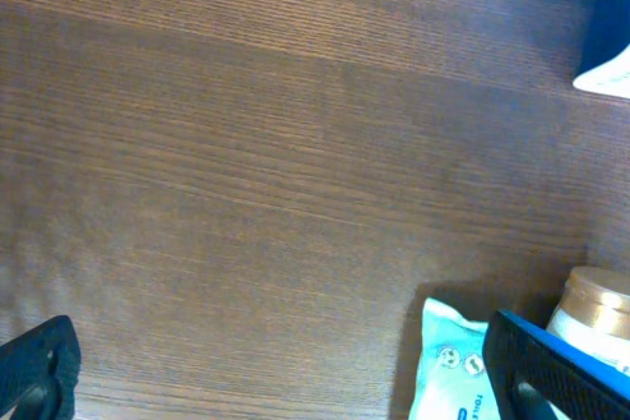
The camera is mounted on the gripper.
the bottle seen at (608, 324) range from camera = 10 inches
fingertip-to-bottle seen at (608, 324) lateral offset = 8 inches to the right
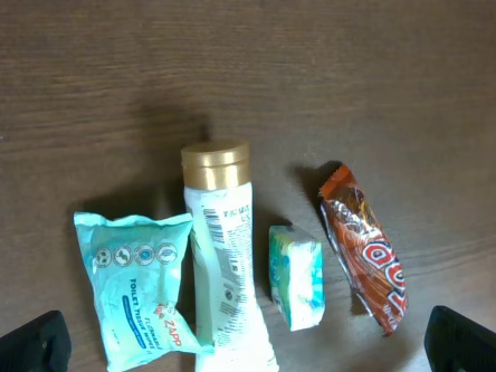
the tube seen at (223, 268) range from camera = 10 inches
